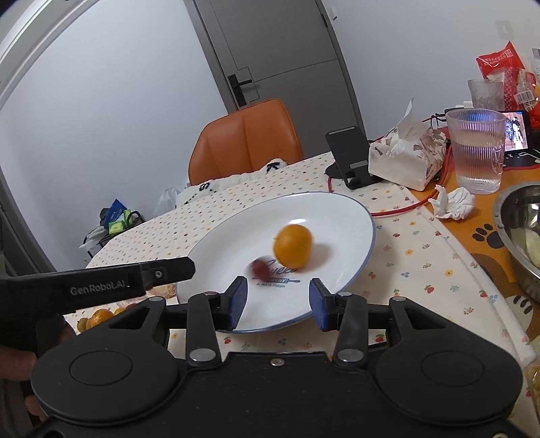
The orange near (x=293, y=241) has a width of 0.04 m.
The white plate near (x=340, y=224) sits 0.26 m from the camera.
